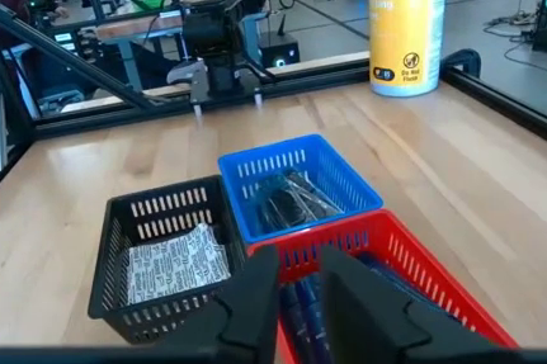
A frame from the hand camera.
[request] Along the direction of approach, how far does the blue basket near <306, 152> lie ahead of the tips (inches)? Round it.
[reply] 13
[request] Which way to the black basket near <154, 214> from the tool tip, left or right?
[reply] left
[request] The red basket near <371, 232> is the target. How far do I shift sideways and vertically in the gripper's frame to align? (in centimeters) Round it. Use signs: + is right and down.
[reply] [+7, +8]
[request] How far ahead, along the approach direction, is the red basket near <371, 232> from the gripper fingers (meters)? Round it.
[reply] 0.19
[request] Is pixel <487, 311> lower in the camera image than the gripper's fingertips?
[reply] Yep
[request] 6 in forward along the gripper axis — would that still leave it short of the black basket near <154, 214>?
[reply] Yep
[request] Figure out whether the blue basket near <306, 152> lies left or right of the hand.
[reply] right
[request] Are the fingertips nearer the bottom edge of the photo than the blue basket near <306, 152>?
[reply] Yep
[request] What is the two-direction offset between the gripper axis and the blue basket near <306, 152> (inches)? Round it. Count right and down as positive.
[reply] [+1, +2]
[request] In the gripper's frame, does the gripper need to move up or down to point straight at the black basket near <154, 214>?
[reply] down
